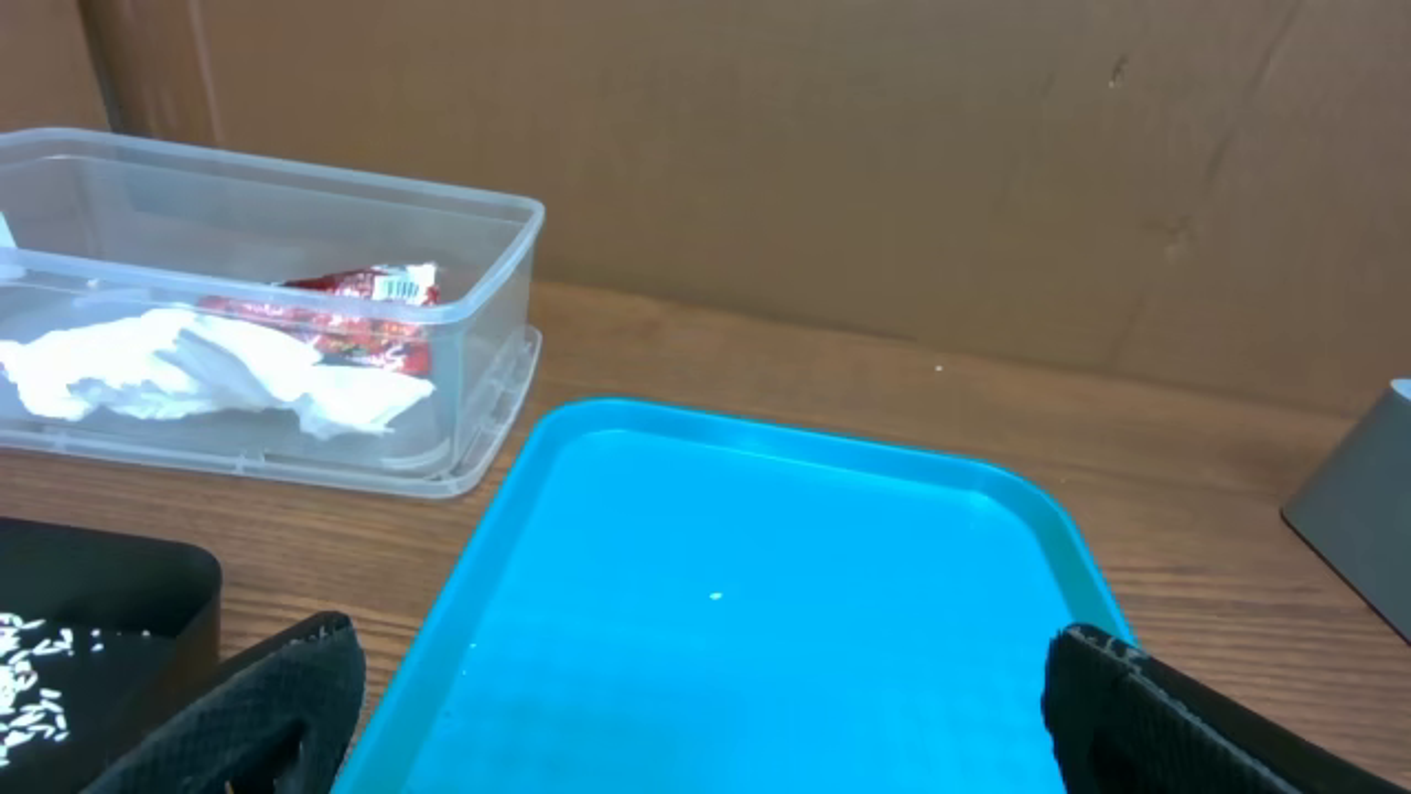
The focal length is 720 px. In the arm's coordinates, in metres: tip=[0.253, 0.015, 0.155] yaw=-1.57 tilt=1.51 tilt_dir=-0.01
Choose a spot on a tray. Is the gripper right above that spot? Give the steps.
Tray: pixel (757, 605)
Where the gripper would land: below the image
Offset right in the image: about 0.050 m
Offset up in the image: about 0.171 m
Image right, in the arm's axes = (cos(yaw), sin(yaw)) = (cos(-1.57), sin(-1.57)) = (0.001, -1.000)
Image up, in the arm's axes = (-sin(yaw), cos(yaw)) = (1.000, 0.001)
Move = offset right * image right + offset up * image up = 0.050 * (0.001, -1.000) + 0.171 * (1.000, 0.001) = (0.171, -0.050) m
New position = tip + move = (0.253, 0.015) + (0.171, -0.050) = (0.424, -0.035) m
Distance to move = sqrt(0.171^2 + (-0.050)^2) = 0.178 m
Lined up (within 0.02 m)? 0.178 >= 0.02, so no
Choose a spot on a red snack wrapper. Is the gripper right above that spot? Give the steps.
Red snack wrapper: pixel (360, 340)
Where the gripper would land: below the image
Offset right in the image: about -0.144 m
Offset up in the image: about 0.224 m
Image right, in the arm's axes = (cos(yaw), sin(yaw)) = (cos(-1.57), sin(-1.57)) = (0.001, -1.000)
Image up, in the arm's axes = (-sin(yaw), cos(yaw)) = (1.000, 0.001)
Move = offset right * image right + offset up * image up = -0.144 * (0.001, -1.000) + 0.224 * (1.000, 0.001) = (0.224, 0.144) m
New position = tip + move = (0.253, 0.015) + (0.224, 0.144) = (0.477, 0.159) m
Distance to move = sqrt(0.224^2 + 0.144^2) = 0.266 m
Lined up (within 0.02 m)? 0.266 >= 0.02, so no
